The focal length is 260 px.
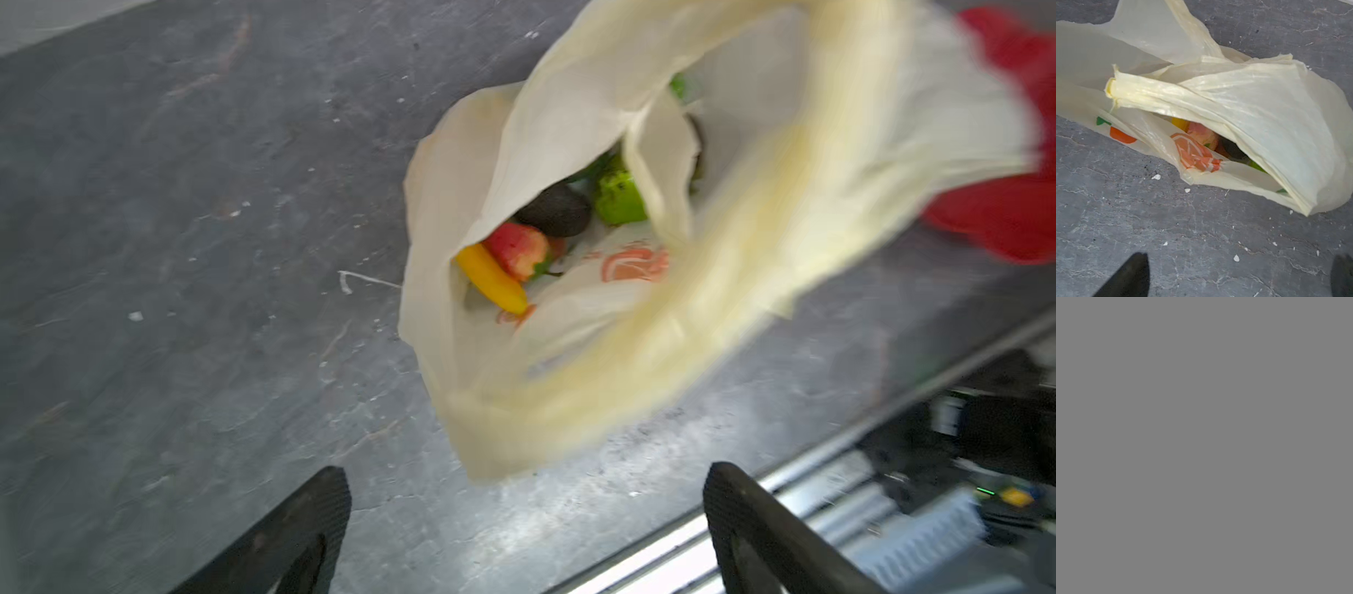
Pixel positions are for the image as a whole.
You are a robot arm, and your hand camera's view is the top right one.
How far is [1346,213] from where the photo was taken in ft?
1.188

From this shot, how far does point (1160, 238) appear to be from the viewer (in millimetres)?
382

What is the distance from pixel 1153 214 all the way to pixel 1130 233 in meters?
0.035

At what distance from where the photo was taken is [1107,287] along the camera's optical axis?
8.4cm

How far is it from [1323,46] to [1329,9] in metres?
0.111

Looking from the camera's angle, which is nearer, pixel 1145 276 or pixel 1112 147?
pixel 1145 276

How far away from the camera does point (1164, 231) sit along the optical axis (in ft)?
1.260

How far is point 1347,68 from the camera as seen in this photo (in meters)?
0.453

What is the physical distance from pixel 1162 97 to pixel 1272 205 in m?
0.291

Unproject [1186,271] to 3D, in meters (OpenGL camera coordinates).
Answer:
(-0.020, -0.149, -0.363)

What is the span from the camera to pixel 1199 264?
363 mm

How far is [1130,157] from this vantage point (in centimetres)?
43.2

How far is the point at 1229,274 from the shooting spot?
0.354 m

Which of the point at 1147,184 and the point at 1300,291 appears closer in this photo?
the point at 1300,291

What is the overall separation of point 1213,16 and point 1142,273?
53.8 centimetres

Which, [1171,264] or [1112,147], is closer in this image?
[1171,264]

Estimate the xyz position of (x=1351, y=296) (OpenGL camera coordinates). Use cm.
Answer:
(4.4, -4.1, -7.6)
